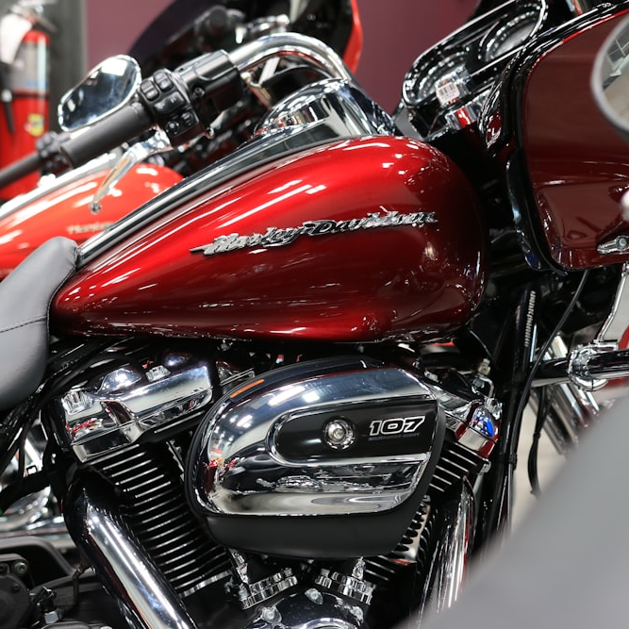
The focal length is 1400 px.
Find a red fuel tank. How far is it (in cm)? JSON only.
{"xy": [298, 254], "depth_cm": 157.8}
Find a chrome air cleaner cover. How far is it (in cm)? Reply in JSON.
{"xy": [317, 459], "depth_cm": 155.2}
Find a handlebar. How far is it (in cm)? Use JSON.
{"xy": [175, 101], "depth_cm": 170.4}
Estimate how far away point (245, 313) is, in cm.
157.8
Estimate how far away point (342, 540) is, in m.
1.602
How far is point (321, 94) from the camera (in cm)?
173.1
